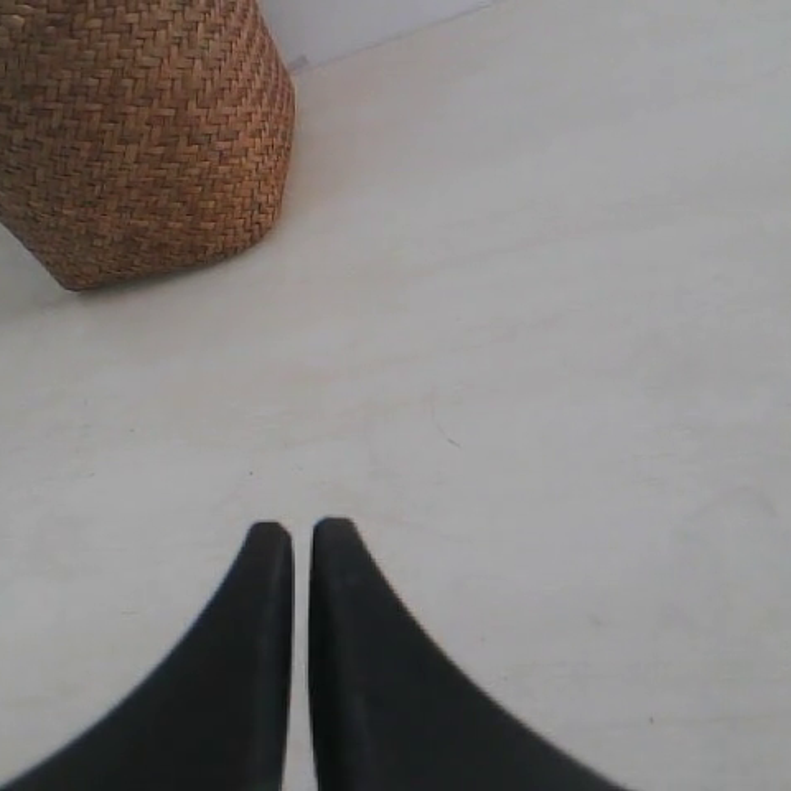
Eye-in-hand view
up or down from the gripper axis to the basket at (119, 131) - up
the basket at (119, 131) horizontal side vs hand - left
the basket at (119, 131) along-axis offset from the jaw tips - 0.332 metres
